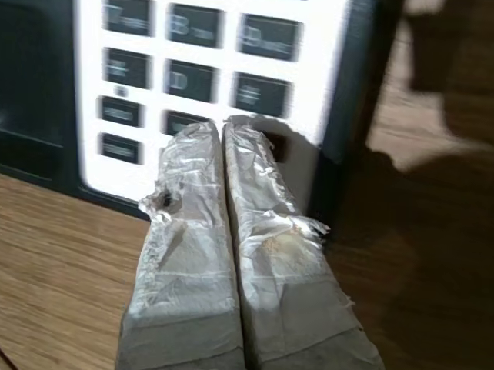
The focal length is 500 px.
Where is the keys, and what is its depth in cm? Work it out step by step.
Location: (193, 25)
Opposite edges: (169, 22), (219, 29)
Size in pixels = √((219 - 169)² + (29 - 22)²) = 50 px
Physical size ≈ 1.4 cm
Distance from the camera = focal length × physical size / size in pixels = 500 × 1.4 / 50 = 14.0 cm
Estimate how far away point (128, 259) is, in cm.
21.1
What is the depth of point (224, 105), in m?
0.14
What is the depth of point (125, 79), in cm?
14.7
